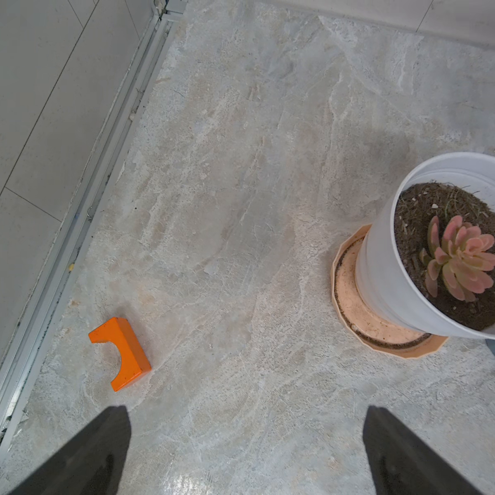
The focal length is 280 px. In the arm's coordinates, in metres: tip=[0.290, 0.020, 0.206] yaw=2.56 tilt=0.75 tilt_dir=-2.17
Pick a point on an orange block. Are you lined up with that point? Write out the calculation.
Orange block: at (116, 332)
Spot straight below the gripper: (245, 368)
Gap right in the image ≈ -0.124 m
Gap up in the image ≈ 0.034 m
Image right, in the arm's axes = (cos(yaw), sin(yaw)) = (cos(2.56), sin(2.56)) = (-0.836, 0.549)
Image up, in the arm's axes = (-sin(yaw), cos(yaw)) = (-0.549, -0.836)
Move = gap right × image right + gap up × image up = -0.124 × (-0.836, 0.549) + 0.034 × (-0.549, -0.836) = (0.085, -0.097) m
Target = tip + move = (0.290, 0.020) + (0.085, -0.097) = (0.375, -0.077) m
Length of the move = √(0.085² + (-0.097)²) = 0.129 m
Lined up (within 0.02 m)? 0.129 ≥ 0.02, so no
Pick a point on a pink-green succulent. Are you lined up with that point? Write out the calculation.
Pink-green succulent: at (462, 260)
Spot straight below the gripper: (245, 368)
Gap right in the image ≈ 0.167 m
Gap up in the image ≈ 0.080 m
Image right, in the arm's axes = (cos(yaw), sin(yaw)) = (cos(2.56), sin(2.56)) = (-0.836, 0.549)
Image up, in the arm's axes = (-sin(yaw), cos(yaw)) = (-0.549, -0.836)
Move = gap right × image right + gap up × image up = 0.167 × (-0.836, 0.549) + 0.080 × (-0.549, -0.836) = (-0.184, 0.025) m
Target = tip + move = (0.290, 0.020) + (-0.184, 0.025) = (0.106, 0.045) m
Length of the move = √((-0.184)² + 0.025²) = 0.186 m
Lined up (within 0.02 m)? 0.186 ≥ 0.02, so no
